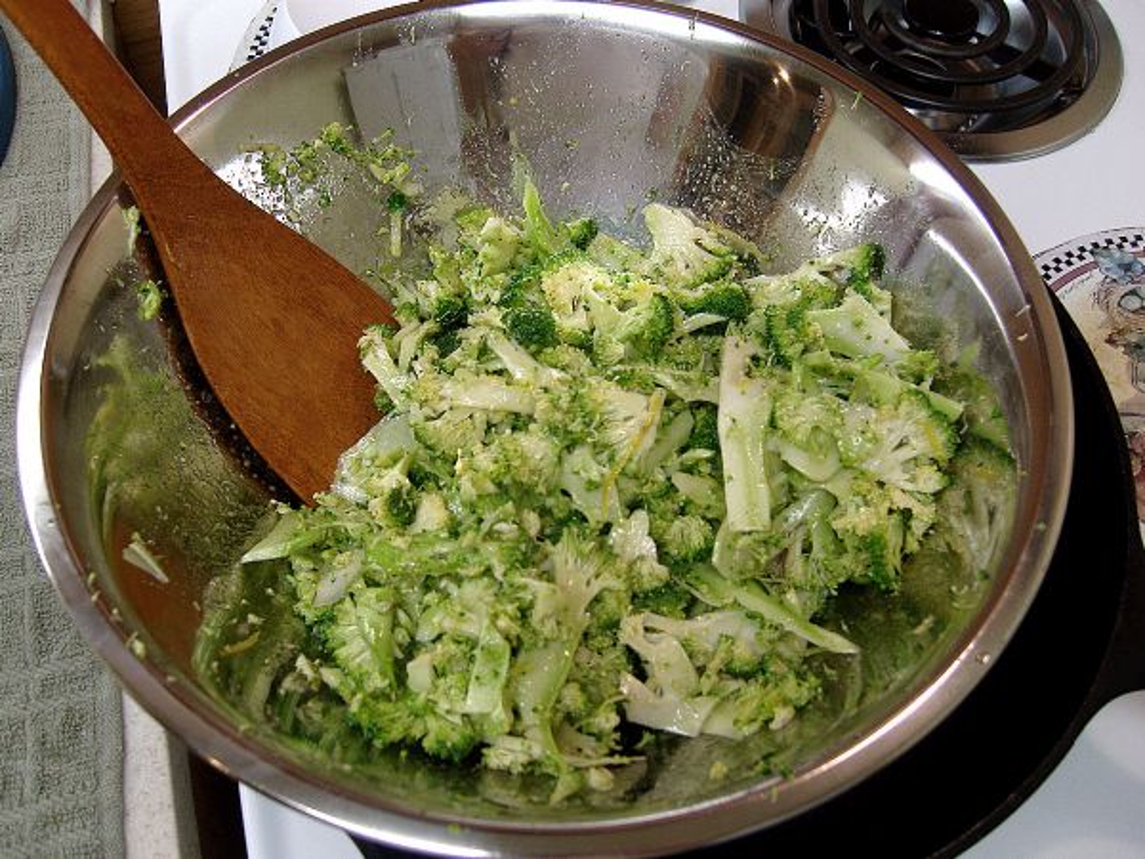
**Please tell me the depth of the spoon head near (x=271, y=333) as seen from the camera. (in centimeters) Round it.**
46 centimeters from the camera.

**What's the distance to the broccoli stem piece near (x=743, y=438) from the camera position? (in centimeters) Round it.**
I'd say 43 centimeters.

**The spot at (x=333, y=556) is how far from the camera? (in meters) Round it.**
About 0.44 meters from the camera.

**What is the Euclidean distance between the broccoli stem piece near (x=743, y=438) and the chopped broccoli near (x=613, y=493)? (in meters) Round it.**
About 0.04 meters apart.

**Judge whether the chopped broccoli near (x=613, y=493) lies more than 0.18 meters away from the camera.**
Yep

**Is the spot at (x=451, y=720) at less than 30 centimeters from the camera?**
Nope

